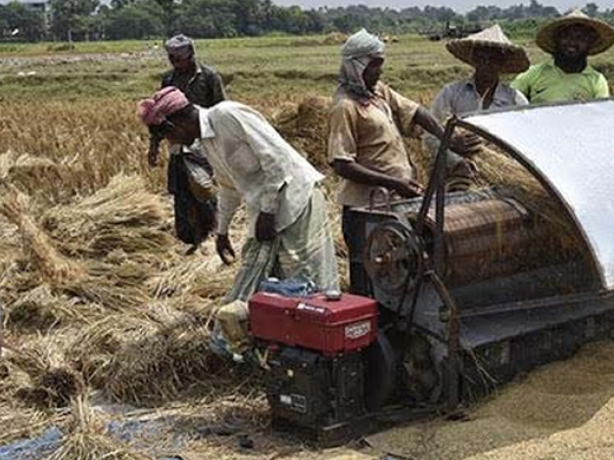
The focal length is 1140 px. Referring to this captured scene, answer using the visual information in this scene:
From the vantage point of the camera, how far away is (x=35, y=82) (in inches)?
1118

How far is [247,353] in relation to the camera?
15.9 ft

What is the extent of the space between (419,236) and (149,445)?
1381 mm

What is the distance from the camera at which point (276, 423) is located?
186 inches

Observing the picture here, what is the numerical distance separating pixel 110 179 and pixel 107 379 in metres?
4.56

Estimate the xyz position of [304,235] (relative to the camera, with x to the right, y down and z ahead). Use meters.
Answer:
(-0.01, 0.02, 5.05)

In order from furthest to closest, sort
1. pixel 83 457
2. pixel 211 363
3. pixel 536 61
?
pixel 536 61 → pixel 211 363 → pixel 83 457

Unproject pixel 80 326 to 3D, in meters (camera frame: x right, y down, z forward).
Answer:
(-1.26, 0.54, 6.40)

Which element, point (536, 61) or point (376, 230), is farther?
point (536, 61)

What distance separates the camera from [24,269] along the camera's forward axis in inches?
290

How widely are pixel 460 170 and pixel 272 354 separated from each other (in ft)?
4.80

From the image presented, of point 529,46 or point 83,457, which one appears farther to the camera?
point 529,46

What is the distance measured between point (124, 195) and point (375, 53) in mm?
3489

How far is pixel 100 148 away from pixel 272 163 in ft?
22.6

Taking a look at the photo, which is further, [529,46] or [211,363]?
[529,46]

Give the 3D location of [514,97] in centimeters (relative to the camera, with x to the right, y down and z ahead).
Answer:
(106, -68, 582)

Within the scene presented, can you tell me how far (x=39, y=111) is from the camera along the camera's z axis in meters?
15.9

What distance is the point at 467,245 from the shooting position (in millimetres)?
4693

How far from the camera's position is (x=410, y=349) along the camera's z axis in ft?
15.8

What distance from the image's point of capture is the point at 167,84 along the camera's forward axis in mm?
7171

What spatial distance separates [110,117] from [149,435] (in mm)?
10002

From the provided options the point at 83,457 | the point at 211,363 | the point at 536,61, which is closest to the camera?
the point at 83,457

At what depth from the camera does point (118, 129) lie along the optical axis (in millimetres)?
13373
